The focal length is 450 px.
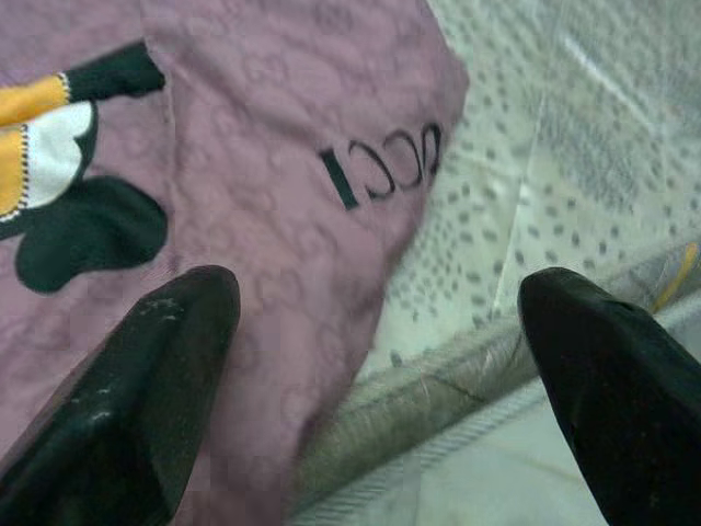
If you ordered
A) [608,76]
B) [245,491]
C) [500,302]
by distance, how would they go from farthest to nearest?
[608,76], [500,302], [245,491]

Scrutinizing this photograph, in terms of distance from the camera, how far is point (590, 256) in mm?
243

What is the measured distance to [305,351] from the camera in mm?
127

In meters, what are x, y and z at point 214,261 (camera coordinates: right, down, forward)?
(-0.042, 0.000, 0.132)

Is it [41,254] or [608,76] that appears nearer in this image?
[41,254]

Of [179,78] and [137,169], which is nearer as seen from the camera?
[179,78]

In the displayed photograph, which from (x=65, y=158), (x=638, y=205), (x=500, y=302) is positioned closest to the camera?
(x=65, y=158)

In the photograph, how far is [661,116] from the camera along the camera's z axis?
0.322m

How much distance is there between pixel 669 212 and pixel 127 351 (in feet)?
1.025

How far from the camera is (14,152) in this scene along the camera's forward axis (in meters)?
0.172

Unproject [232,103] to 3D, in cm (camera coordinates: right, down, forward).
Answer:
(-4.3, -5.6, 15.6)

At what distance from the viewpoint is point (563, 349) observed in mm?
83

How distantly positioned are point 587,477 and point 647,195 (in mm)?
260

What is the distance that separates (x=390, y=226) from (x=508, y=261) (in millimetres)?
96

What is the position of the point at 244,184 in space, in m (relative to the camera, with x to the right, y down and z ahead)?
(-0.035, -0.025, 0.143)

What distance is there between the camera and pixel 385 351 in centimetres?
19.3

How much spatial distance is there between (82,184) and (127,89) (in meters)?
0.053

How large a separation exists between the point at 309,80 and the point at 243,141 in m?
0.039

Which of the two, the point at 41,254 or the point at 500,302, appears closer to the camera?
the point at 41,254

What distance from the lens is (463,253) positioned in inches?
8.94

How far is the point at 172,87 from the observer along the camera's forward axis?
0.157 m

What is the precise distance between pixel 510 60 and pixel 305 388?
0.952 ft

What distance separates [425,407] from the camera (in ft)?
0.640
